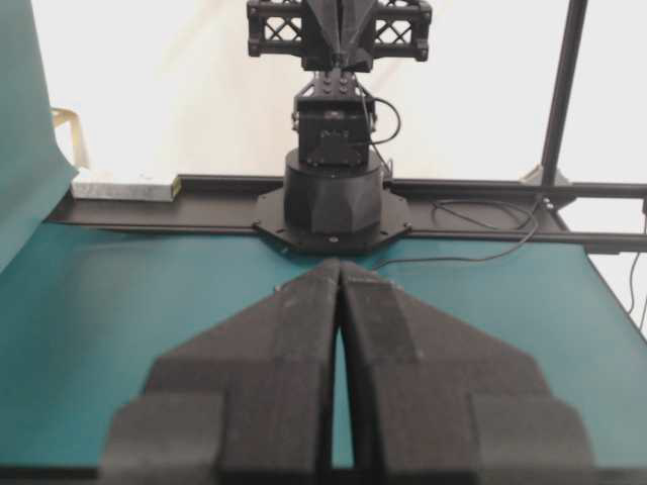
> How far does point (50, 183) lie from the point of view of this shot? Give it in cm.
Estimated at 76.6 centimetres.
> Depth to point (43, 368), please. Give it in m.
Looks like 0.520 metres.
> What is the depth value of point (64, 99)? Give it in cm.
Depth: 103.1 centimetres.
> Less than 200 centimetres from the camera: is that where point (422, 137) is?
Yes
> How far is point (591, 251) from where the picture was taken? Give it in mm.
Its depth is about 694 millimetres.
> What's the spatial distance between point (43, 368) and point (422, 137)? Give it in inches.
That's roughly 26.3 inches.
